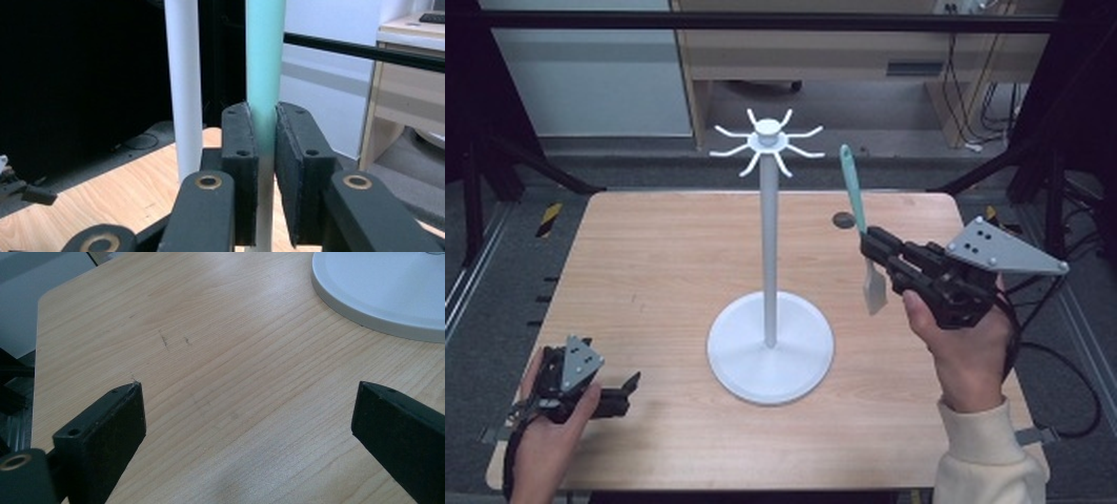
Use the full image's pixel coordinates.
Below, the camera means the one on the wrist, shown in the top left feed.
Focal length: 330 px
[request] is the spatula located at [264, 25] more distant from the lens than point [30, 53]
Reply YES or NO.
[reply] NO
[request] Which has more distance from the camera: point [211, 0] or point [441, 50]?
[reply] point [211, 0]
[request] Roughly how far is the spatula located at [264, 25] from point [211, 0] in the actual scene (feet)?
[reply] 4.9
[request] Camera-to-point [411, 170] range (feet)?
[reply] 5.3
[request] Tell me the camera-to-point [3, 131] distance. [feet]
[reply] 4.3
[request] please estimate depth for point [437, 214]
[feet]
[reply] 4.4
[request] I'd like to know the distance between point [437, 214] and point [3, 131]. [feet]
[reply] 5.9
